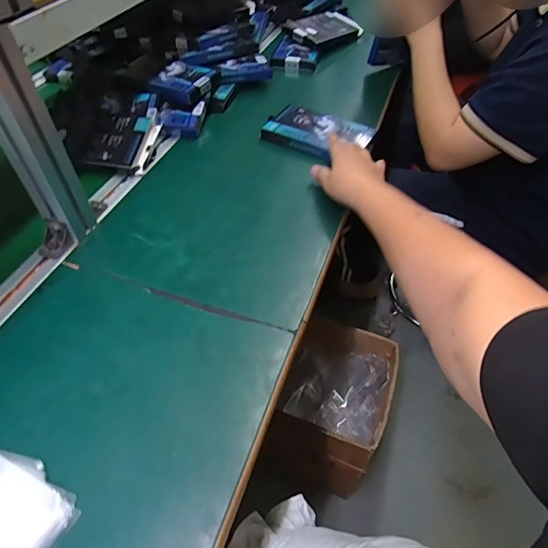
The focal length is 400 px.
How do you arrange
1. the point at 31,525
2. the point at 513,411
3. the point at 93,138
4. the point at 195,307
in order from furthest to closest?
the point at 93,138 > the point at 195,307 > the point at 31,525 > the point at 513,411

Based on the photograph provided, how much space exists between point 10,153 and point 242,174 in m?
0.289

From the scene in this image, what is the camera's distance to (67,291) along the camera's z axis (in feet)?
1.498

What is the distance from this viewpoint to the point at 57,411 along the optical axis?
365 millimetres

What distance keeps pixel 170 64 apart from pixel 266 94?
0.597 ft

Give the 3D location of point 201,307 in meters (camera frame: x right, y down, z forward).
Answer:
(-0.079, 0.036, 0.439)

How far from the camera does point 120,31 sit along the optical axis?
0.812 m

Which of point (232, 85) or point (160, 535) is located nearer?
point (160, 535)

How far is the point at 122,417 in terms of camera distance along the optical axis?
0.364 m

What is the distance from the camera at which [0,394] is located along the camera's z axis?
0.375 metres

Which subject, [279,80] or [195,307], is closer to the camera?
[195,307]

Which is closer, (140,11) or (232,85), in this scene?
(232,85)

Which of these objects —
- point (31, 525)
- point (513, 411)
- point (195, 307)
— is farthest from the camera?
point (195, 307)

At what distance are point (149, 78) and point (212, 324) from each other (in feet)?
1.585

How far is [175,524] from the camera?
0.310 meters

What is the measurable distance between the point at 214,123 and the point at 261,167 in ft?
0.485

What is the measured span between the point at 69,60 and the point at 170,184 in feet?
1.465

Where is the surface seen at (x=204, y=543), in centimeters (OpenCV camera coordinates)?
(-5.2, 20.2, 30.2)

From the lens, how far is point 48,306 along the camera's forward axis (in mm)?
445

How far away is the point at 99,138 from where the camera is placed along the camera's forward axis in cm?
60.1

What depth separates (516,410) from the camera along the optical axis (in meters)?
0.228

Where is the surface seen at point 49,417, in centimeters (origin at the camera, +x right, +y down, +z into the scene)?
(-20.0, 12.8, 36.1)

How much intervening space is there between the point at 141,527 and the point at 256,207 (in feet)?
1.247
